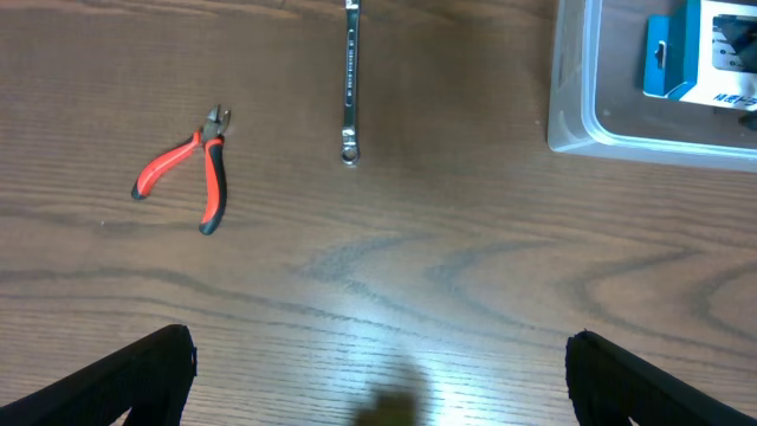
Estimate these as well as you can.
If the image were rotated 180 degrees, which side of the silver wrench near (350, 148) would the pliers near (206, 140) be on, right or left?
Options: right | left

right

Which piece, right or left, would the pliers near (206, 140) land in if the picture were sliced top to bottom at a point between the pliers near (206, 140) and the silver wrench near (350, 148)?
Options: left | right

left

